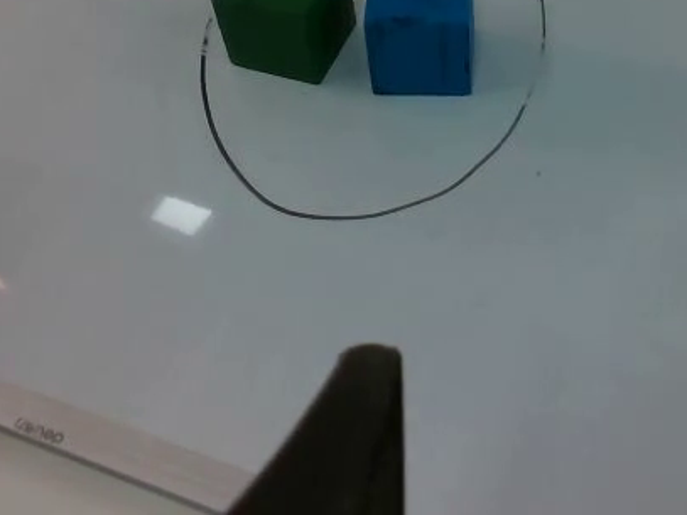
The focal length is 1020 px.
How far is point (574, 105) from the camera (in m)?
0.507
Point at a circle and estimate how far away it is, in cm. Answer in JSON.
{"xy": [340, 152], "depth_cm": 49.2}
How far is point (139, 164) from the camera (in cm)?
49.3
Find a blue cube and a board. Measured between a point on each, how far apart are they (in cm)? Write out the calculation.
Blue cube: at (419, 7), depth ≈ 47.8 cm
Board: at (610, 249), depth ≈ 45.1 cm
Offset in the image plane ≈ 13.8 cm
Depth offset = 47.8 - 45.1 = 2.7 cm
Total distance = √(offset in the image plane² + depth offset²) = √(13.8² + 2.7²) = 14.1 cm
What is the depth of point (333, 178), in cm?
48.3
